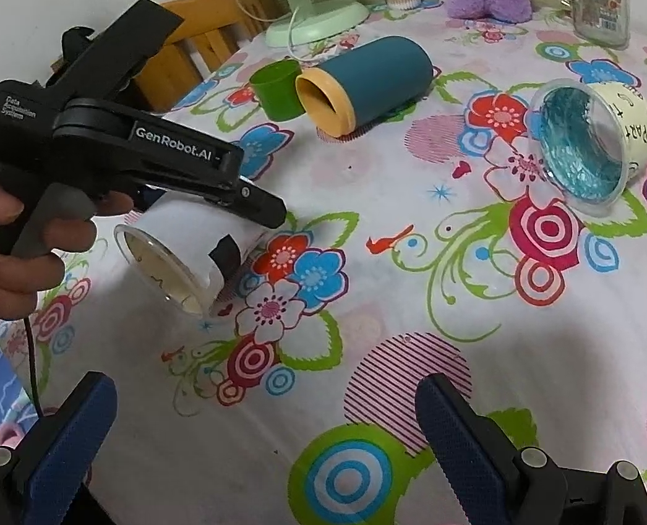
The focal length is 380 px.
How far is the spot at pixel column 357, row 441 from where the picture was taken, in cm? Its depth is about 15.9 cm.
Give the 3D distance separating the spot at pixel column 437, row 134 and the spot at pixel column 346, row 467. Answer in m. Around 0.238 m, point to point.
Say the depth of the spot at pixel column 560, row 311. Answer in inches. It's 6.5 in away.
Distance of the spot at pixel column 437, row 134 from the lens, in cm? Close to 27.5 cm.
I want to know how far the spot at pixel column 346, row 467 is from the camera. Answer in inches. Around 6.0 in.
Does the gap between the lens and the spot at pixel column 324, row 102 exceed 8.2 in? yes
